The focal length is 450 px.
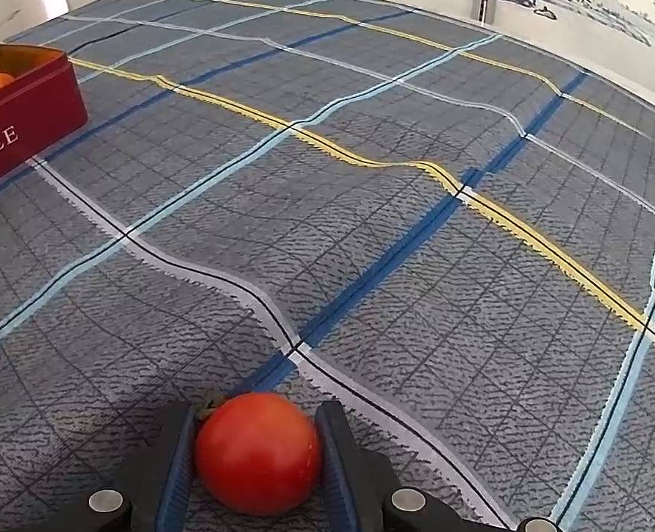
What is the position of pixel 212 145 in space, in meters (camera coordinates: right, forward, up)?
(-0.061, 0.237, 0.067)

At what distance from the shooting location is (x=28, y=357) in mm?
138

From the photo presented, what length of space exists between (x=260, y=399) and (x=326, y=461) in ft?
0.074

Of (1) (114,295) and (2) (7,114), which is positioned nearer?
(1) (114,295)

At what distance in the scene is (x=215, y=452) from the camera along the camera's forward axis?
99 millimetres

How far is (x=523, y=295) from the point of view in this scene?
172 millimetres

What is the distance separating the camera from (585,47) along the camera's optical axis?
1.675 ft

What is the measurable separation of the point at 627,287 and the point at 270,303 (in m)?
0.163

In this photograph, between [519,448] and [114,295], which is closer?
[519,448]

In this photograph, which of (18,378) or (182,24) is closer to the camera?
(18,378)

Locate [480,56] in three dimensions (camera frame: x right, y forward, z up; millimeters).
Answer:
(146, 369, 191)

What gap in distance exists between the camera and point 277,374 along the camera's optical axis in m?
0.142

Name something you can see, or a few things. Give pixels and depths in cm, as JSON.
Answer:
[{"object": "red fruit", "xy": [259, 453], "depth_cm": 9.8}]

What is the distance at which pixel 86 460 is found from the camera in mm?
105

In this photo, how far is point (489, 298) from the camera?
0.169m

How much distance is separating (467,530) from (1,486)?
116mm

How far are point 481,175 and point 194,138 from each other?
6.20 inches

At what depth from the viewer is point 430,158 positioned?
23.4 centimetres
